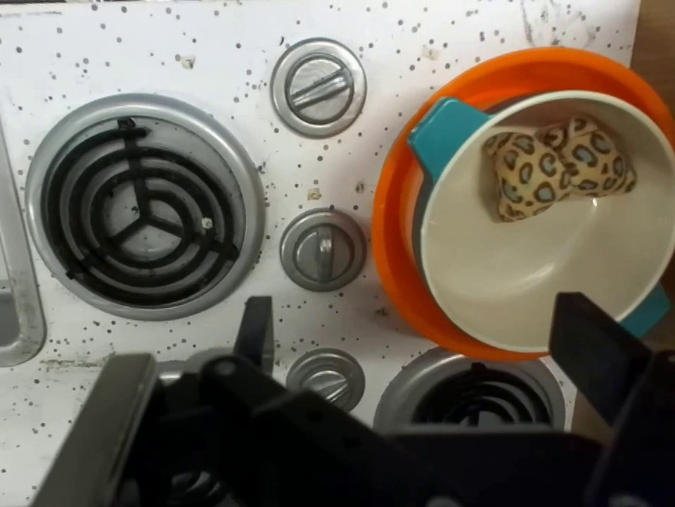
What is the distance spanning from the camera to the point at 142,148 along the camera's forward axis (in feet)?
0.913

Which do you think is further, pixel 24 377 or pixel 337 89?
pixel 24 377

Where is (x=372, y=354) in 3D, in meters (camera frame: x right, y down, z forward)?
(0.023, 0.068, 0.350)

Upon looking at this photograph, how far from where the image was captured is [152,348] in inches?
13.16

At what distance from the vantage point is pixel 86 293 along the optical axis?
30.6cm

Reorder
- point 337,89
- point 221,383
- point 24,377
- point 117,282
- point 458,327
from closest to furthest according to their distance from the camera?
point 221,383
point 458,327
point 337,89
point 117,282
point 24,377

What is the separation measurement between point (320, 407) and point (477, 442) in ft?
0.091

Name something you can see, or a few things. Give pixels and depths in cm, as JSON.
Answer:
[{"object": "leopard-print soft toy", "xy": [555, 169], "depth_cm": 25.3}, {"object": "cream pot", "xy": [531, 274], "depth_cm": 30.1}, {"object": "orange bowl", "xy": [394, 282], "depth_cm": 26.2}]

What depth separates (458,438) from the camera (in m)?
0.091

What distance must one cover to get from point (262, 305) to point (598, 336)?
3.46 inches

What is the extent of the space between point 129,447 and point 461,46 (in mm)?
272

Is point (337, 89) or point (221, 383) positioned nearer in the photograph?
point (221, 383)

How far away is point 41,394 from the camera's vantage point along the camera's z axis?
1.109 ft

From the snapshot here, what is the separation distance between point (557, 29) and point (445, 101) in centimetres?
12.1

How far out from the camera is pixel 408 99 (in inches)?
11.66

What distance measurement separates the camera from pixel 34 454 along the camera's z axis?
13.86 inches

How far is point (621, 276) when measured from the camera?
0.874 ft

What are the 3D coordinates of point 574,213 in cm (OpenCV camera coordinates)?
(13.2, -2.2, 29.0)
